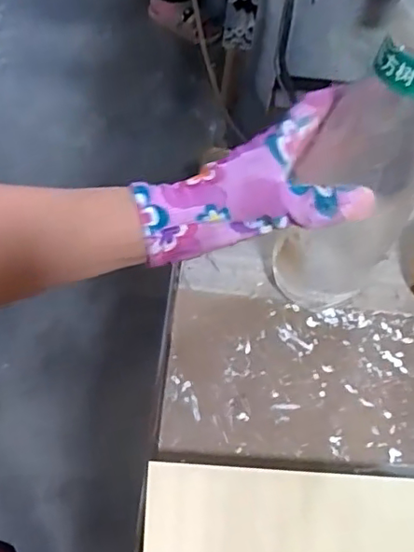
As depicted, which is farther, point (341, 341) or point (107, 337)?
point (107, 337)

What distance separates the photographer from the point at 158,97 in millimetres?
2113

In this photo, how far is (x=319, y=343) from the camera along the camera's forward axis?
0.45 m

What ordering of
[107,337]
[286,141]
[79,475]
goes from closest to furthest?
[286,141]
[79,475]
[107,337]

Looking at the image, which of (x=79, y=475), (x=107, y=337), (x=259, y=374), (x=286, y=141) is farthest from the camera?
(x=107, y=337)

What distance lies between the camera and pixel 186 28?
208.4cm

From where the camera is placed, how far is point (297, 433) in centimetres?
41.2

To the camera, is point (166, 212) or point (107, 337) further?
point (107, 337)

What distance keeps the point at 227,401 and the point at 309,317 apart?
98 millimetres

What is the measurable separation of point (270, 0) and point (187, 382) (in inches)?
44.22

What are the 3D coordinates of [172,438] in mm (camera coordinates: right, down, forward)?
(-25, 119, 397)

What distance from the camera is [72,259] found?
0.35 meters

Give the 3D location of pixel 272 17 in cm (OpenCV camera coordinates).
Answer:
(12.9, -53.6, 135.8)

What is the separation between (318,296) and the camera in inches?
17.91

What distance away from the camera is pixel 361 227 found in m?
0.45

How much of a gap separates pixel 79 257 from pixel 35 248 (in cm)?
3.1

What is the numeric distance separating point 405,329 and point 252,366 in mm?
125

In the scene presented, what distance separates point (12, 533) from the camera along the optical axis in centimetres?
115.5

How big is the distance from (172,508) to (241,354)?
0.465 feet

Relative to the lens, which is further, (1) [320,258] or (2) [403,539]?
(1) [320,258]

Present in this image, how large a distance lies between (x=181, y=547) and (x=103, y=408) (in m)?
1.02

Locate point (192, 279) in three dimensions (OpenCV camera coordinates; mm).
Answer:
(-14, 6, 476)

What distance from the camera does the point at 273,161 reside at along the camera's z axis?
374 mm
